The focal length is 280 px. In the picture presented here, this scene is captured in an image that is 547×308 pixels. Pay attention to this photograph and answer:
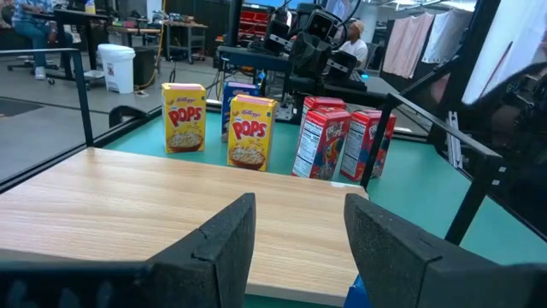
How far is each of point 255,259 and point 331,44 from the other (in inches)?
17.86

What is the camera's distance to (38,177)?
314mm

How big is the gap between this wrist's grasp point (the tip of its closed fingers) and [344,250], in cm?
18.2

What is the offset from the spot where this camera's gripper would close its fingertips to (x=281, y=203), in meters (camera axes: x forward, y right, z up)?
(0.222, -0.003, -0.036)

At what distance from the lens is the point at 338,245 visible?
0.893 feet

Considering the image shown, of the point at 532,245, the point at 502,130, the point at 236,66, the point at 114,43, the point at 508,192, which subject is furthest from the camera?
the point at 114,43

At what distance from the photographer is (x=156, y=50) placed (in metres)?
4.585

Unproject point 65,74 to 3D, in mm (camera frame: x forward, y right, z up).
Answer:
(3893, -2995, 1163)

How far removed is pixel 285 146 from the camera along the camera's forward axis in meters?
0.605

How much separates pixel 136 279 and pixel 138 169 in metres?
0.361

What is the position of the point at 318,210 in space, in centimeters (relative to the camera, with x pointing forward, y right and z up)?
(32.7, 5.0, -6.3)

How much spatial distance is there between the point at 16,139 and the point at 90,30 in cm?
222.0

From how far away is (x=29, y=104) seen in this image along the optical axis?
2.917 metres

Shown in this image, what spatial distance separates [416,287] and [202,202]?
0.277 m

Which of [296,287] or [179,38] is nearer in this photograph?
[296,287]

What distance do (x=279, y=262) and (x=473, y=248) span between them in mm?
285

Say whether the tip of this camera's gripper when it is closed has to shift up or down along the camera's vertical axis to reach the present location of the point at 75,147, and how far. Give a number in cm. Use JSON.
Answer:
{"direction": "up", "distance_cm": 3.4}

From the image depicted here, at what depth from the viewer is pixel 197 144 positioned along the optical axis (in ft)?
1.746

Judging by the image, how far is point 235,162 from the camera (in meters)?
0.495

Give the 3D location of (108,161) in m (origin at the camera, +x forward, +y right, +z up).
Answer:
(0.369, -0.225, -0.006)

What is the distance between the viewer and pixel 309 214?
31.8 cm

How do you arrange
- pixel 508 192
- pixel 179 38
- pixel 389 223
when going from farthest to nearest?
1. pixel 179 38
2. pixel 508 192
3. pixel 389 223

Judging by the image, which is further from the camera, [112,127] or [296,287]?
[112,127]

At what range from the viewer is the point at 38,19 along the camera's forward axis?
11.759ft

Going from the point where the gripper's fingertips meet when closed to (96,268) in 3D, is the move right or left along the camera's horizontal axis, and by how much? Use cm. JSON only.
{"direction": "left", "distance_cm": 3.3}

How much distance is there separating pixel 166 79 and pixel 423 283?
519.3cm

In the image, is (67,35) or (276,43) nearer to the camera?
(276,43)
